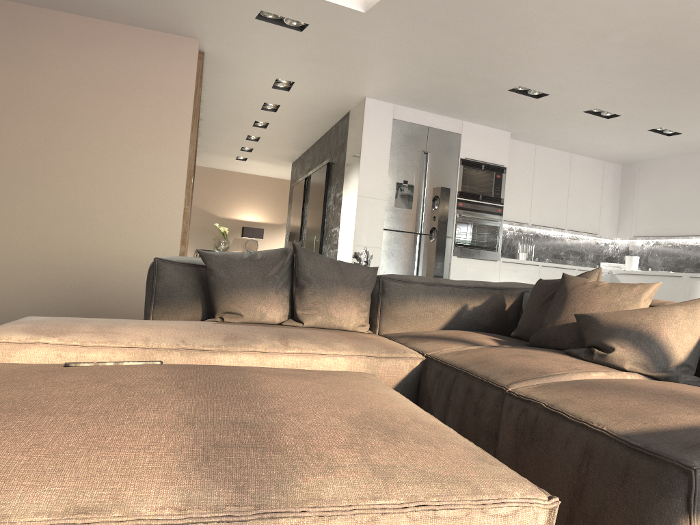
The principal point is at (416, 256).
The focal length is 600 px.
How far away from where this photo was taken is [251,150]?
988cm

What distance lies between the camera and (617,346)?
201 cm

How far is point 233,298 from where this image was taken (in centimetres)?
262

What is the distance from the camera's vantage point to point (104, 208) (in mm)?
4744

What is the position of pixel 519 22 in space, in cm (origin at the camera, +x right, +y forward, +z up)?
(72, 415, 162)

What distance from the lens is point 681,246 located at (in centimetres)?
789

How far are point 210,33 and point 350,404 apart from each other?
4.47 metres

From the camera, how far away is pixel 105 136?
4.75 metres

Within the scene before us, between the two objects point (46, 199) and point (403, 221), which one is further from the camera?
point (403, 221)

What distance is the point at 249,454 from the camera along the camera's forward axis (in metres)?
0.88

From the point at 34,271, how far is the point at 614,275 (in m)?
6.48

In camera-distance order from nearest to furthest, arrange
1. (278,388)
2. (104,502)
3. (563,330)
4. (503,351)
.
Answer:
(104,502) → (278,388) → (503,351) → (563,330)

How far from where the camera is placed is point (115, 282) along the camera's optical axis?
188 inches

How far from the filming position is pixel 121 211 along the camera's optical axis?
4.78 metres

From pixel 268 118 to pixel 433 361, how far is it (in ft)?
19.4

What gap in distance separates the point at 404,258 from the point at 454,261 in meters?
0.64

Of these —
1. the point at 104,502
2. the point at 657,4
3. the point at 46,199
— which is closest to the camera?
the point at 104,502

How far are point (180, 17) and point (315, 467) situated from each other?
180 inches

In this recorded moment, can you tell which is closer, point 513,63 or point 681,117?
point 513,63

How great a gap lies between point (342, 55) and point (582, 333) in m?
3.67

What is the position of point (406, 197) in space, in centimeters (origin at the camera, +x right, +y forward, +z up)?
(-11, 662, 64)

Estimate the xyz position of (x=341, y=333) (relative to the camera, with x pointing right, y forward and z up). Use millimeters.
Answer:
(-318, 2557, -329)

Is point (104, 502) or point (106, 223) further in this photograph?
point (106, 223)
